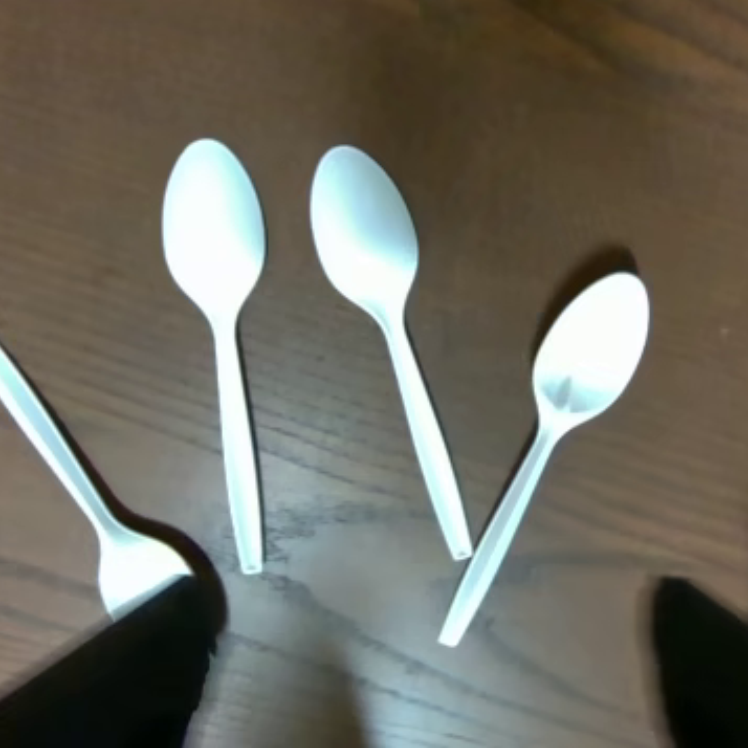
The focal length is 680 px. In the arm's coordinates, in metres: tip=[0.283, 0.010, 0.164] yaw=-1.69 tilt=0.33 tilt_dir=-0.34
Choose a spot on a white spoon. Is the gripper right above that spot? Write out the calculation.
White spoon: pixel (212, 206)
Where the gripper would land: (387, 399)
Error right in the image ≈ -0.064 m
Error up in the image ≈ 0.074 m
Image right, in the arm's axes = (cos(yaw), sin(yaw)) = (cos(-1.69), sin(-1.69)) = (-0.119, -0.993)
Image up, in the arm's axes = (-sin(yaw), cos(yaw)) = (0.993, -0.119)
Move = error right × image right + error up × image up = -0.064 × (-0.119, -0.993) + 0.074 × (0.993, -0.119) = (0.081, 0.055) m
Goal = tip + move = (0.283, 0.010) + (0.081, 0.055) = (0.364, 0.065) m
Distance to move = √(0.081² + 0.055²) = 0.098 m
Lined up (within 0.02 m)? 0.098 ≥ 0.02, so no
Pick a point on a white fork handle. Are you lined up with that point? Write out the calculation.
White fork handle: pixel (3, 374)
Where the gripper would land: (387, 399)
Error right in the image ≈ -0.146 m
Error up in the image ≈ 0.011 m
Image right, in the arm's axes = (cos(yaw), sin(yaw)) = (cos(-1.69), sin(-1.69)) = (-0.119, -0.993)
Image up, in the arm's axes = (-sin(yaw), cos(yaw)) = (0.993, -0.119)
Move = error right × image right + error up × image up = -0.146 × (-0.119, -0.993) + 0.011 × (0.993, -0.119) = (0.028, 0.144) m
Goal = tip + move = (0.283, 0.010) + (0.028, 0.144) = (0.311, 0.154) m
Distance to move = √(0.028² + 0.144²) = 0.147 m
Lined up (within 0.02 m)? 0.147 ≥ 0.02, so no
